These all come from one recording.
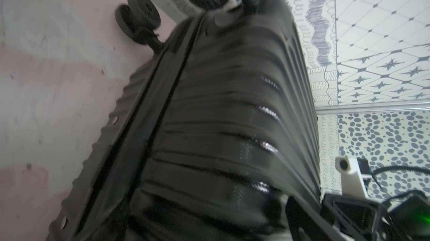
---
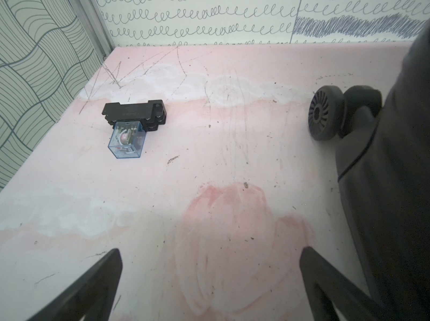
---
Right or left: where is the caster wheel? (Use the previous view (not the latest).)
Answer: left
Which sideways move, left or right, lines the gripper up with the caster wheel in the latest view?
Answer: right
